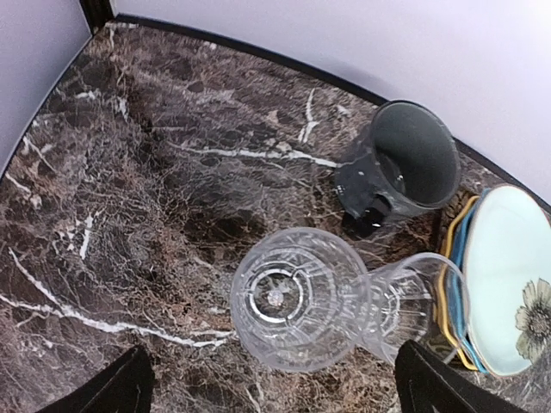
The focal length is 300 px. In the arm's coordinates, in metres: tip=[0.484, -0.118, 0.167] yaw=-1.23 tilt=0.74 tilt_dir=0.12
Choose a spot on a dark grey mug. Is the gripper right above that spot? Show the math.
Dark grey mug: pixel (399, 169)
Spot straight below the gripper: (239, 325)
Error right in the image ≈ 0.154 m
Error up in the image ≈ 0.139 m
Image right, in the arm's axes = (cos(yaw), sin(yaw)) = (cos(-1.23), sin(-1.23)) = (0.334, -0.942)
Image up, in the arm's axes = (-sin(yaw), cos(yaw)) = (0.942, 0.334)
Move = error right · image right + error up · image up = 0.154 · (0.334, -0.942) + 0.139 · (0.942, 0.334) = (0.182, -0.099) m
Goal = tip + move = (0.484, -0.118) + (0.182, -0.099) = (0.666, -0.217) m
Length of the move = √(0.182² + (-0.099)²) = 0.207 m
Lined up (within 0.02 m)? 0.207 ≥ 0.02, so no
